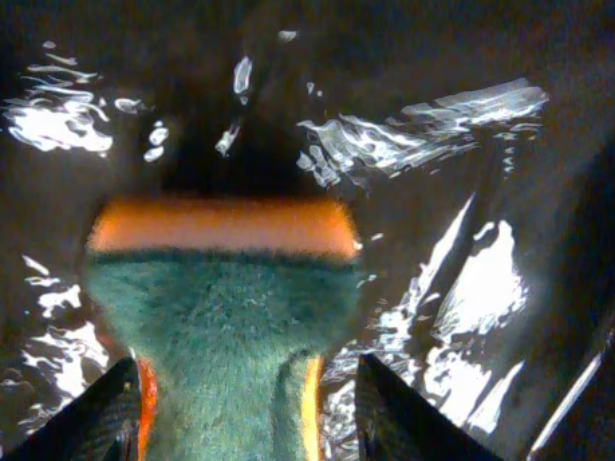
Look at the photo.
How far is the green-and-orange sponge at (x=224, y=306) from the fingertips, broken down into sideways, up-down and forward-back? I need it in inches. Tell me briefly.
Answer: It's 0.2 inches to the left, 0.7 inches up and 0.1 inches forward.
